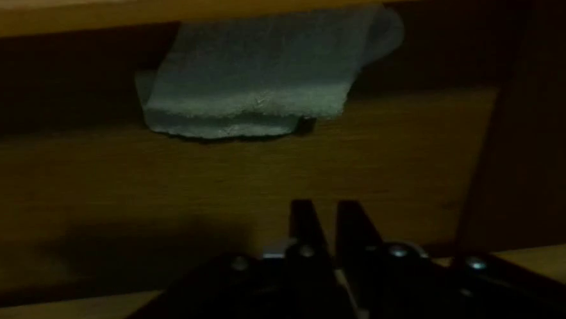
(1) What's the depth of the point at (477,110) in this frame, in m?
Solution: 0.392m.
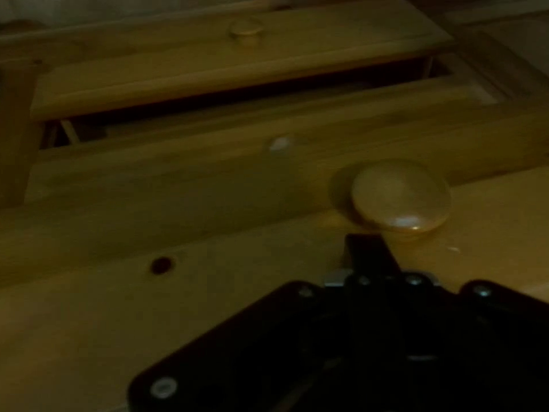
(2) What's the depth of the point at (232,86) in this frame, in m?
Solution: 0.506m.
